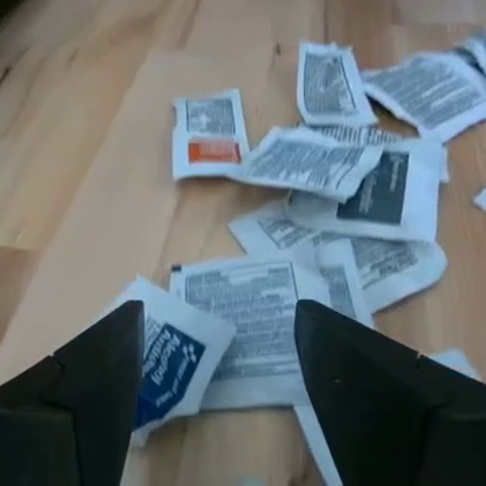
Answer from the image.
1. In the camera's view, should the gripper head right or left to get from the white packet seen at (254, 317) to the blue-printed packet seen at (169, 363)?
left
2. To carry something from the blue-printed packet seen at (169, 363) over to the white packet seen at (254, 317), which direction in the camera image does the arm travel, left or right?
right
